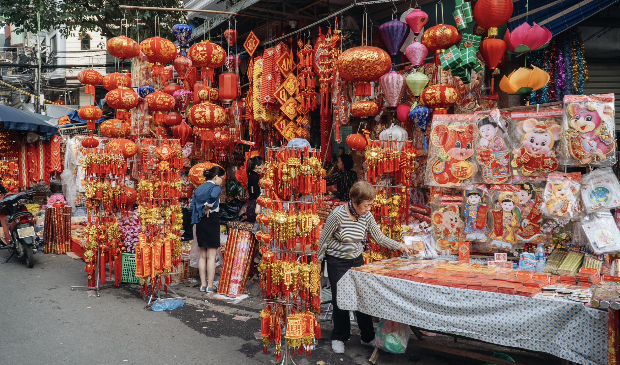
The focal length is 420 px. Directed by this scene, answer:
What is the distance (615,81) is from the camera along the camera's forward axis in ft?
16.3

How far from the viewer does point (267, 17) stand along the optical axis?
666 cm

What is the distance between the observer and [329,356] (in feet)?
11.8

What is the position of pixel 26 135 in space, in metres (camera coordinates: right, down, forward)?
(-6.50, -1.08, 9.62)

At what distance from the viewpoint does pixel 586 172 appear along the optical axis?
394cm

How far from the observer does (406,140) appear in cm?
482

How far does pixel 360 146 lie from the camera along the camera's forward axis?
5.46 metres

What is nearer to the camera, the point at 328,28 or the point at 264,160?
the point at 328,28

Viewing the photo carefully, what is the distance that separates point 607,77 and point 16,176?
11.3m

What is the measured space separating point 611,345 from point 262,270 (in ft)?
7.44

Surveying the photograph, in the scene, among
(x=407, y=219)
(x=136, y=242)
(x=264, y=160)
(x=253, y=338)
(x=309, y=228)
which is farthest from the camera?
(x=264, y=160)

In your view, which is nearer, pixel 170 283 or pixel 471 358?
pixel 471 358

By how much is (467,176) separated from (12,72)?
880 inches

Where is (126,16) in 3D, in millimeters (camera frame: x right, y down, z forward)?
(-5033, -4545, 11484)

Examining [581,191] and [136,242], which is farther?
[136,242]

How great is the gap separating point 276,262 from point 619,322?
2.21 m

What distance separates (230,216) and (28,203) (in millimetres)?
7214

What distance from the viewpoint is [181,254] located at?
20.9 feet

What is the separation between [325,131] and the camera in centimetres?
683

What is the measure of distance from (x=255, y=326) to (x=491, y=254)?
2.46 metres

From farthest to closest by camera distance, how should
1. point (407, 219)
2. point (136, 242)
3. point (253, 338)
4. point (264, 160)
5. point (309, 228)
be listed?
point (264, 160) > point (136, 242) > point (407, 219) > point (253, 338) > point (309, 228)

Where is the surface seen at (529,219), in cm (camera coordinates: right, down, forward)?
(194, 33, 370)

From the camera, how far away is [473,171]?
3.97 m
